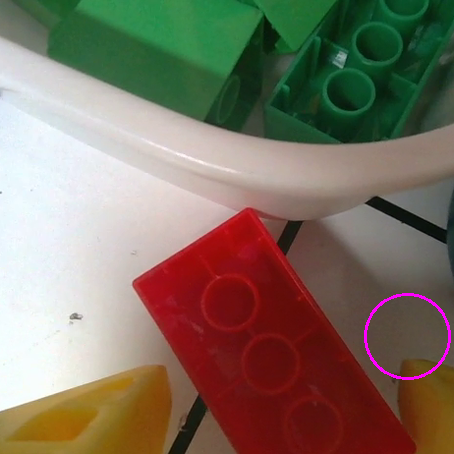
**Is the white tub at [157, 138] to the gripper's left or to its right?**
Left.

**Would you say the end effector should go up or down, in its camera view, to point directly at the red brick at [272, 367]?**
Up.

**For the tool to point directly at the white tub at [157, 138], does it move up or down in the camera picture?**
Up.

